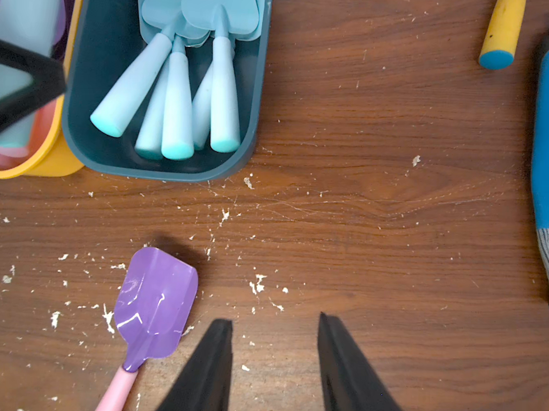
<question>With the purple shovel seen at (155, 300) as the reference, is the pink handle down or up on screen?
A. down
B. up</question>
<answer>A.</answer>
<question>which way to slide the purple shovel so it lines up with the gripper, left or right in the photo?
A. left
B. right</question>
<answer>B.</answer>
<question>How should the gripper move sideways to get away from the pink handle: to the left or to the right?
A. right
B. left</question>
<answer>A.</answer>
